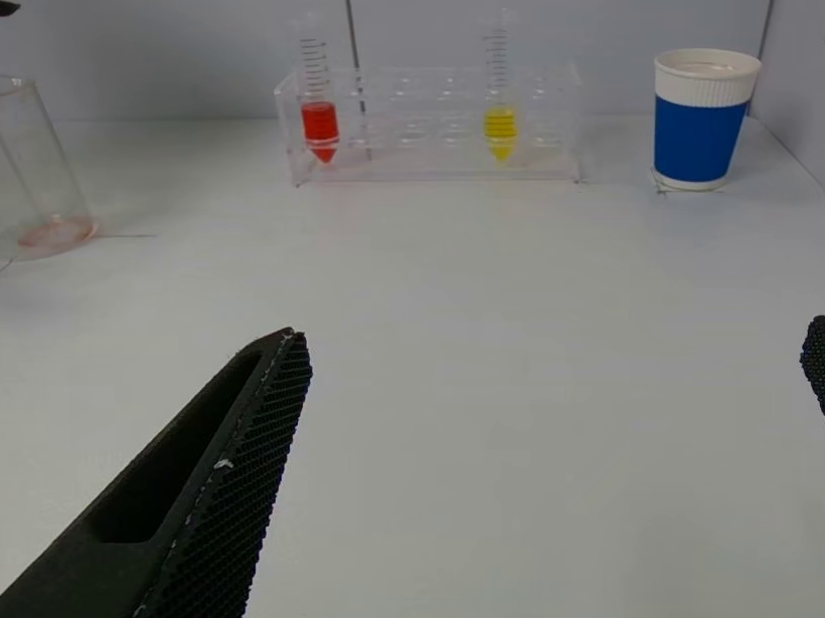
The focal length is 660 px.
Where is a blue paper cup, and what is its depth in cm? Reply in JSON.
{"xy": [704, 76], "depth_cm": 45.4}
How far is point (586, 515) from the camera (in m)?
0.265
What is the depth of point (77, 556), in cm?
7.4
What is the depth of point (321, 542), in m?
0.256
